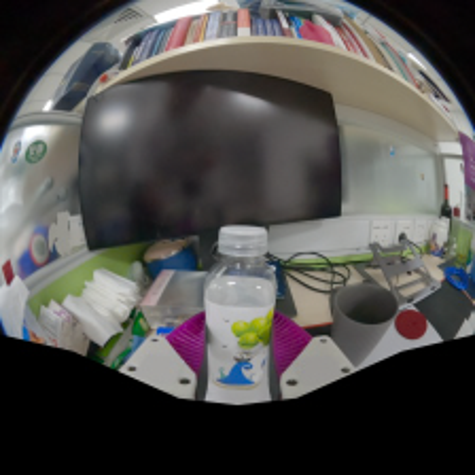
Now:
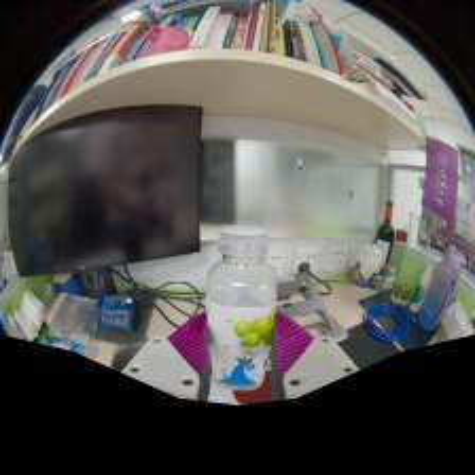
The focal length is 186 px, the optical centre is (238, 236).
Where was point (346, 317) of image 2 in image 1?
[434, 275]
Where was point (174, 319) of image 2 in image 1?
[314, 285]
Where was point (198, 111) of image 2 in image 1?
[327, 96]
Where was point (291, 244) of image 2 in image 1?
[393, 216]
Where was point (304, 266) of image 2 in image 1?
[402, 235]
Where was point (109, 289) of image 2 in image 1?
hidden
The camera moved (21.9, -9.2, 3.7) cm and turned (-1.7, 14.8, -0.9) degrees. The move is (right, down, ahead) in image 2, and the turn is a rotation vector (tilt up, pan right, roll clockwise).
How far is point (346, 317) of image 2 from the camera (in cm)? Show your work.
Same point in image 1: (434, 275)
Lens distortion: too large to triangulate
Depth ≈ 38.0 cm
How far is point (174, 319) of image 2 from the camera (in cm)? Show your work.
Same point in image 1: (314, 285)
Lens distortion: too large to triangulate
Depth ≈ 39.1 cm
